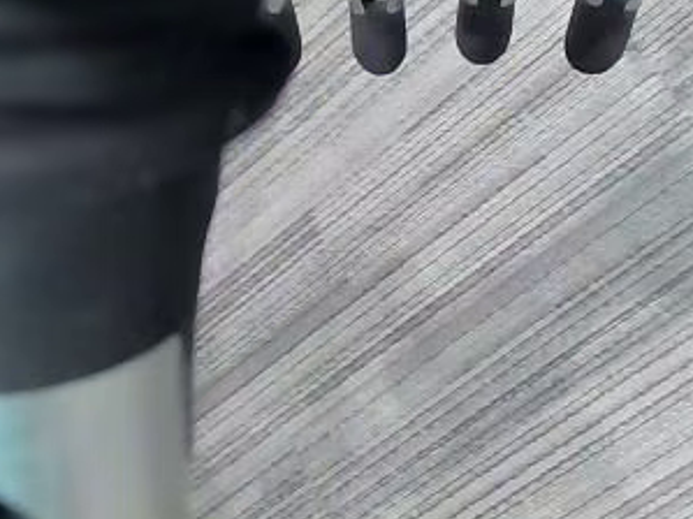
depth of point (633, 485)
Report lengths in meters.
Approx. 0.55 m
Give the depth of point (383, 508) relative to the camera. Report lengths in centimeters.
Approx. 63 cm
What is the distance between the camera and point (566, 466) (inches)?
Approx. 22 in
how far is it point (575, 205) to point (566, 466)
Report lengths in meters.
Approx. 0.21 m
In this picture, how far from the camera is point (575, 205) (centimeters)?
Approx. 58 cm
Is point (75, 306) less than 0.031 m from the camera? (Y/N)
N
